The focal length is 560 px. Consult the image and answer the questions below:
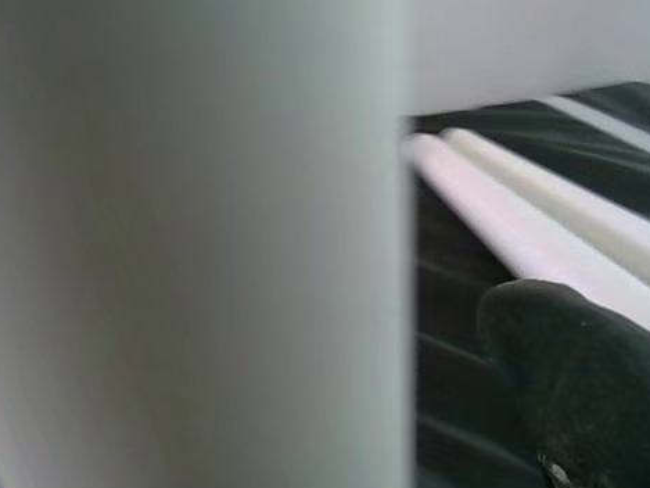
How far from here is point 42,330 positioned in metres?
0.060

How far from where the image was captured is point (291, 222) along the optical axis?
0.072 meters

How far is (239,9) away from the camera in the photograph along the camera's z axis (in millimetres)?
79

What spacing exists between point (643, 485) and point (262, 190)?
5.4 cm

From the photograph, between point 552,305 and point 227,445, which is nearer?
point 227,445

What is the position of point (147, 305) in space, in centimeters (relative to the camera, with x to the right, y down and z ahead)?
(-1.9, 0.6, 5.7)

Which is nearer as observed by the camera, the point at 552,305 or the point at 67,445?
the point at 67,445

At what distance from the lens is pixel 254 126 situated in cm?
7.3

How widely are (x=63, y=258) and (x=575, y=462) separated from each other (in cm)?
6.6

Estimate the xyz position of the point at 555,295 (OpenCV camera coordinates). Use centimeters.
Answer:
(3.3, 0.7, 8.2)

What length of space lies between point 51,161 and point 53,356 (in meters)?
0.023

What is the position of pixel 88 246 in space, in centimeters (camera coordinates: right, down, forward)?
(-2.7, 0.0, 6.0)

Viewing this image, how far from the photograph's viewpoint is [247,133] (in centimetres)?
7.2

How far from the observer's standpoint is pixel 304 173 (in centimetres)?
8.4

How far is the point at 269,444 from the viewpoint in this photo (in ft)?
0.186

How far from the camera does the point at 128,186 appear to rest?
62mm

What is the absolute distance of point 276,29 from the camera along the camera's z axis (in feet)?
0.307

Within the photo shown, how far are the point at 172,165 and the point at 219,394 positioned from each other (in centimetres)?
2.7
